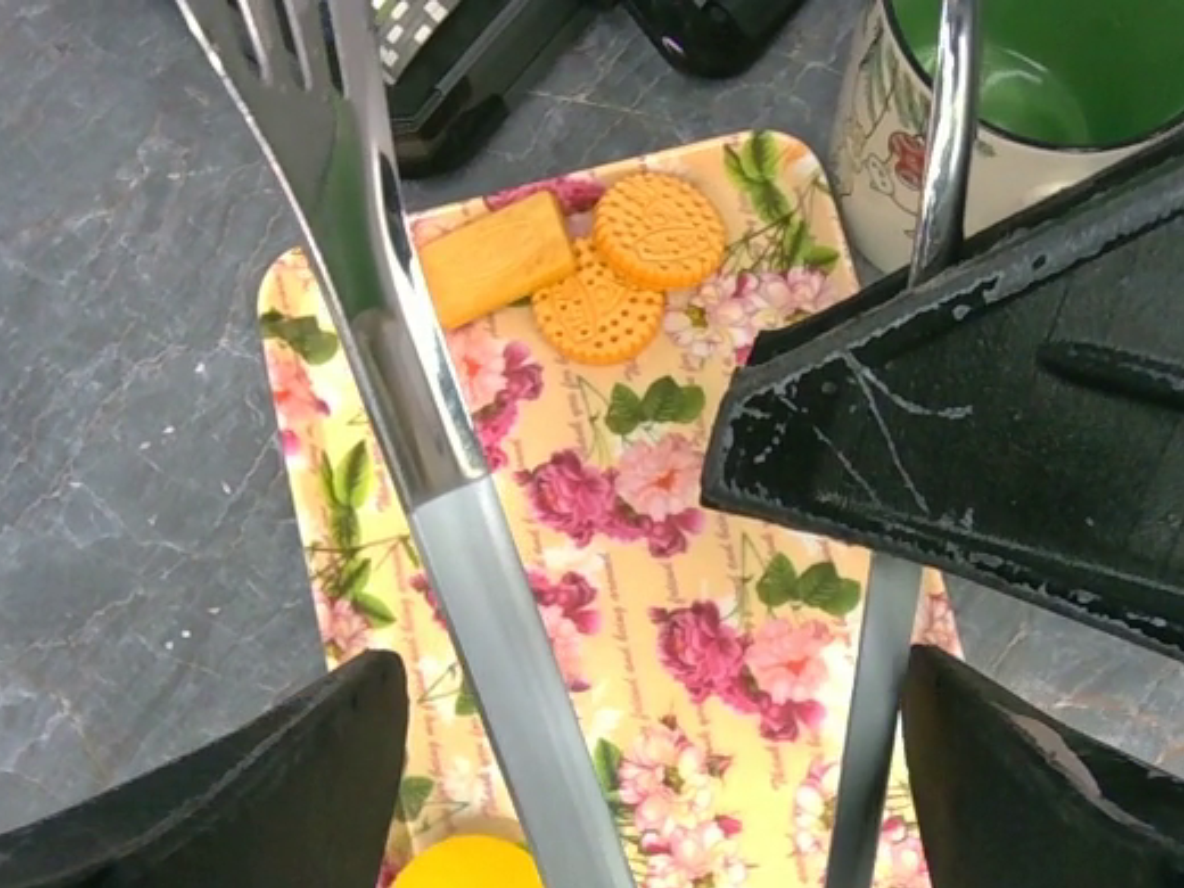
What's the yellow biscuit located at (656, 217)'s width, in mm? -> Just about 48 mm.
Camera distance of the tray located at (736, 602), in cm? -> I'd estimate 35.2 cm.
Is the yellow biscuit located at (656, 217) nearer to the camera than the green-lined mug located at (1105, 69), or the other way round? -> The closer one is the green-lined mug.
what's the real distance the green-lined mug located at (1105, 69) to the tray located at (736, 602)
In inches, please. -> I get 8.1 in.
